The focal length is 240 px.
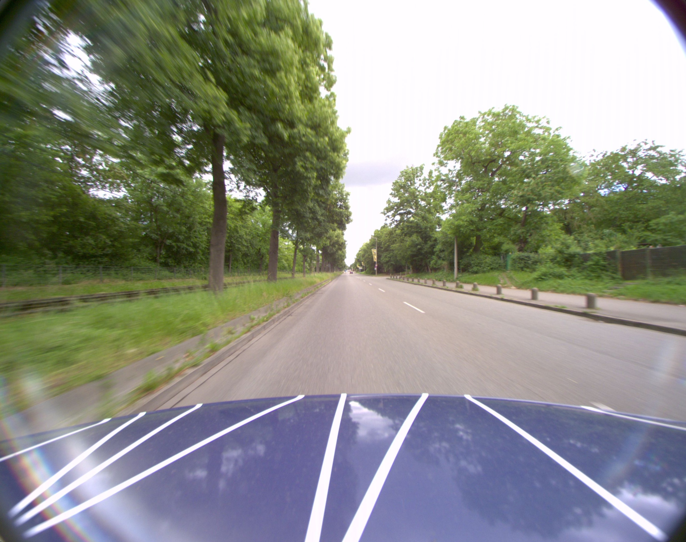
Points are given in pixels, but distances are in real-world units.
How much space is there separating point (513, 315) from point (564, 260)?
10086 millimetres

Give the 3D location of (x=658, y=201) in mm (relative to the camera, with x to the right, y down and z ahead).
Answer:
(39051, -8974, 29974)

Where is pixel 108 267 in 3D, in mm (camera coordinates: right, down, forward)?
(-18874, -482, 19306)

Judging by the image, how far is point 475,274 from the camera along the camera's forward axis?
24900 millimetres

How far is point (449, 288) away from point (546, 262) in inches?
260

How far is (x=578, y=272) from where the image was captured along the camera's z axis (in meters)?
14.1

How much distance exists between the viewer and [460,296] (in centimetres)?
1519

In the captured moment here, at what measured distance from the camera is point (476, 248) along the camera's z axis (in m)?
27.8

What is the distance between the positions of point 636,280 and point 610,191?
4219cm

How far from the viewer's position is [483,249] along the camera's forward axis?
29314 mm

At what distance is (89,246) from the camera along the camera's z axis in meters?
17.3

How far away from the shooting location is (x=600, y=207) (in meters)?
32.5

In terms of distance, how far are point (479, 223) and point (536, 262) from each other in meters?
7.98

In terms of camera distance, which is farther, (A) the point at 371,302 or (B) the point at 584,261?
(B) the point at 584,261

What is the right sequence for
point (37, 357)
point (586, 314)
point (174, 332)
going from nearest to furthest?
point (37, 357) → point (174, 332) → point (586, 314)

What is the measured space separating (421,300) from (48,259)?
2364cm

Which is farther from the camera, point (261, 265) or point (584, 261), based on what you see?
point (261, 265)

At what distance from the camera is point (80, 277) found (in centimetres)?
1685

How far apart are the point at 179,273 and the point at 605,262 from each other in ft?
117

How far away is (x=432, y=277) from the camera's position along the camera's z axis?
113ft

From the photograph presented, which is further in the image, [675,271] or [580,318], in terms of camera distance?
[675,271]

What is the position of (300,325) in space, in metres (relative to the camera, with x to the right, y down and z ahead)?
(-1.40, 1.64, 7.63)

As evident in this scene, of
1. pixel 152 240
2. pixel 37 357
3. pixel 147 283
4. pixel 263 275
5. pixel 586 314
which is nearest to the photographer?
pixel 37 357
